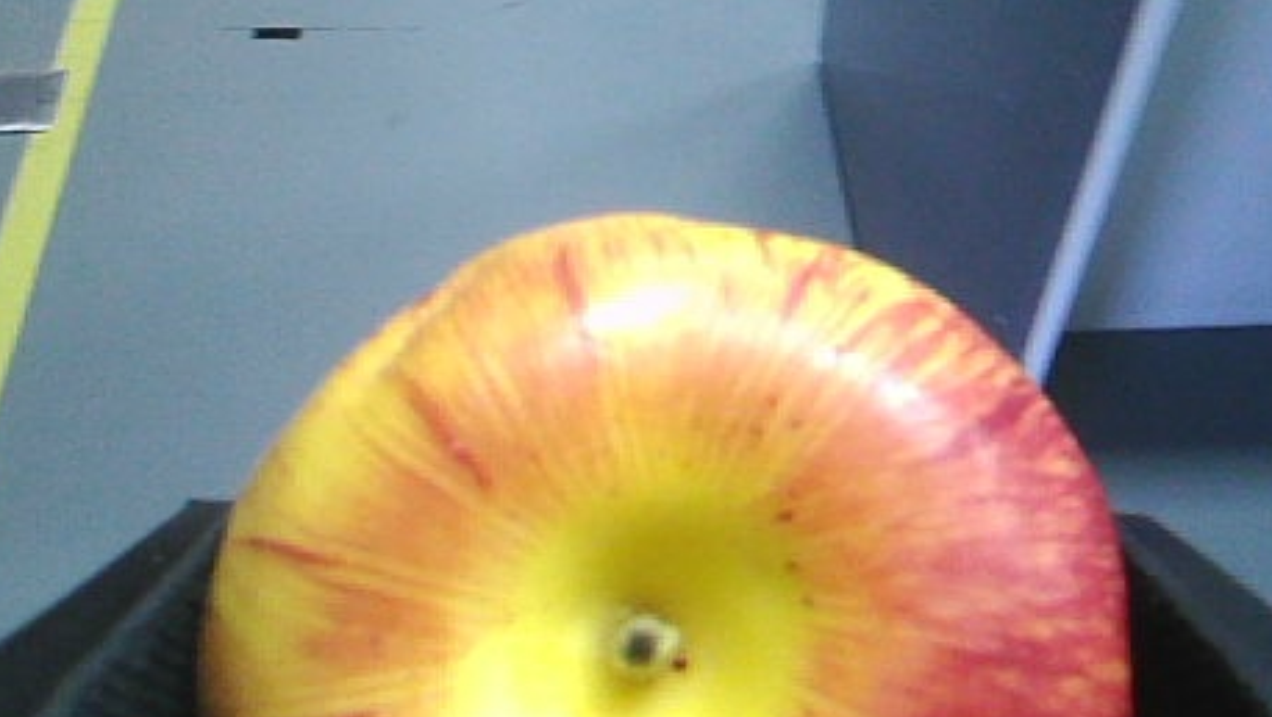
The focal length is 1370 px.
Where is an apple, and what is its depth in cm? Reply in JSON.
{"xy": [665, 615], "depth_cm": 10.4}
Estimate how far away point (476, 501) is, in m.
0.104
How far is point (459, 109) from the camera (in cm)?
177.3
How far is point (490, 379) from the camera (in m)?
0.108
